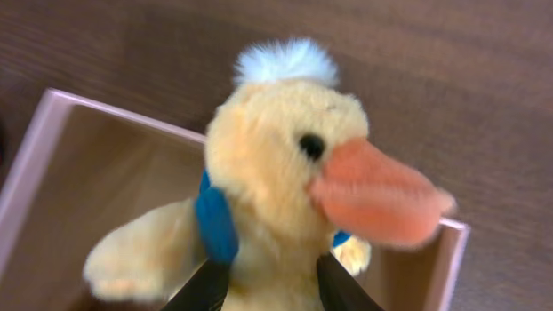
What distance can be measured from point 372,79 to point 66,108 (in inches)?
7.89

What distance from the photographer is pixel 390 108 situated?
0.220 metres

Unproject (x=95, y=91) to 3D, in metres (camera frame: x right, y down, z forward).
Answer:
(-0.155, -0.055, 0.244)

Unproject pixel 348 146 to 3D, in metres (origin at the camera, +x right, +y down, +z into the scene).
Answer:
(0.019, -0.002, 0.075)

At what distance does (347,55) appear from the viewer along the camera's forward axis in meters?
0.229

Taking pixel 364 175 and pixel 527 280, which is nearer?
pixel 364 175

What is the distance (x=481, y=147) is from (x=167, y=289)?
22.8cm

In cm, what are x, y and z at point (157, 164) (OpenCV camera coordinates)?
(-9.4, 0.7, 22.7)

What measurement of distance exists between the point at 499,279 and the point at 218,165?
220mm

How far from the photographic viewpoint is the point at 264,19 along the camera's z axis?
0.788 feet

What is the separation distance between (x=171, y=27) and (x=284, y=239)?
0.772ft

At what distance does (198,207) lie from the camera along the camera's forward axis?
0.256 feet

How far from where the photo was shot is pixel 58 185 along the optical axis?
0.147 m

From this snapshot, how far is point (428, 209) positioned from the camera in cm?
6.6

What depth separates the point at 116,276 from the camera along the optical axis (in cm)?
6.7

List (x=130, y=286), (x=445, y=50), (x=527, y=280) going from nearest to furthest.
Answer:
(x=130, y=286)
(x=527, y=280)
(x=445, y=50)

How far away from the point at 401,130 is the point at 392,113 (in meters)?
0.014

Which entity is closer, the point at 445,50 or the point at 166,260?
the point at 166,260

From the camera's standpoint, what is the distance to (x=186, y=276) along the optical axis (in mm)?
72

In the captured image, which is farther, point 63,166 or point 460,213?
point 460,213

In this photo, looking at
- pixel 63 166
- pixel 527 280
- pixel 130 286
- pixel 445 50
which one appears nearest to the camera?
pixel 130 286

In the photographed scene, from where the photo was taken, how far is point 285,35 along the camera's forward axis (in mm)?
236

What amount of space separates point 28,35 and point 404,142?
34.0cm
